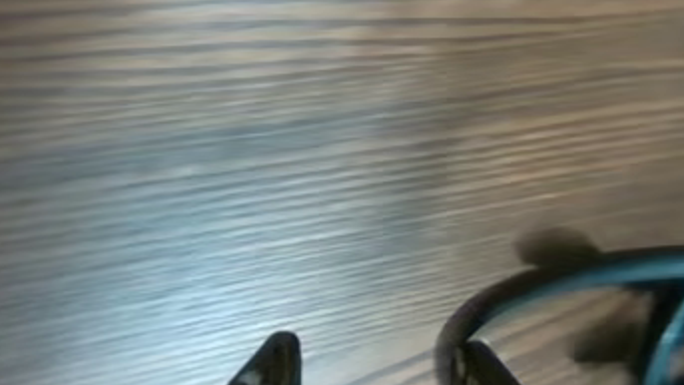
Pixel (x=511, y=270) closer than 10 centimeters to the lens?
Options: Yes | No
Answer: No
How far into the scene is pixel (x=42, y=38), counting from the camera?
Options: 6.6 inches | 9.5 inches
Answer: 6.6 inches
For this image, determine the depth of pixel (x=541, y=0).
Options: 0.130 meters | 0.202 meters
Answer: 0.202 meters
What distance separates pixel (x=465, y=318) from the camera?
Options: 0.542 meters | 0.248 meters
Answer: 0.248 meters
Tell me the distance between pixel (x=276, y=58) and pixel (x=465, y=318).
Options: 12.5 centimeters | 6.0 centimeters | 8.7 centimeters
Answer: 12.5 centimeters
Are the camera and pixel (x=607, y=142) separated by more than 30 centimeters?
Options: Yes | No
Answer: No
